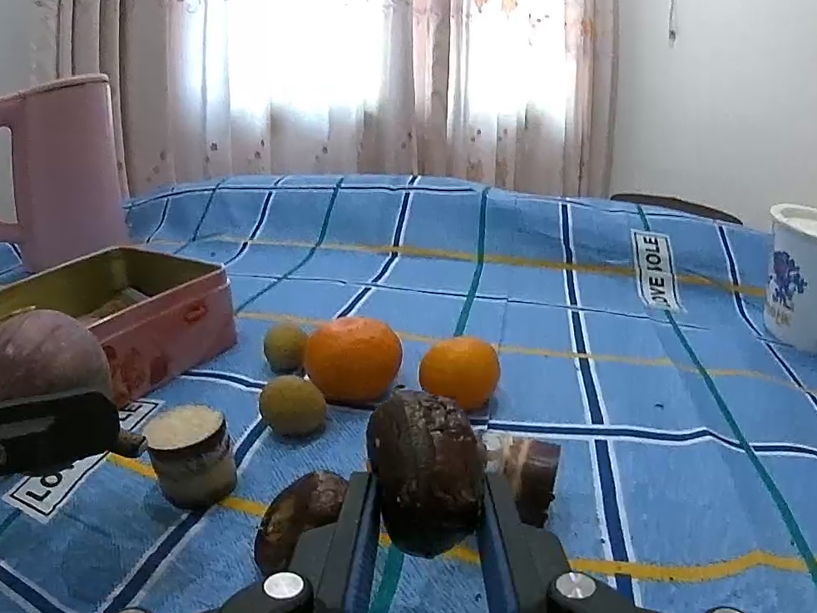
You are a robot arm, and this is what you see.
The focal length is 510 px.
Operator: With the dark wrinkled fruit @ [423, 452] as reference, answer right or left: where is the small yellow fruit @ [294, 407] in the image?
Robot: left
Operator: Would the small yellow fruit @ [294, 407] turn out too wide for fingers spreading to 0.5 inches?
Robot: yes
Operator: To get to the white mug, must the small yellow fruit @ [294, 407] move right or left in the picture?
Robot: right
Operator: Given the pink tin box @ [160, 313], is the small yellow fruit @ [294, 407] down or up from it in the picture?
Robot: down
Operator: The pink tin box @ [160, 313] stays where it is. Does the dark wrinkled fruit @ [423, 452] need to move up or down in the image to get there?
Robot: up
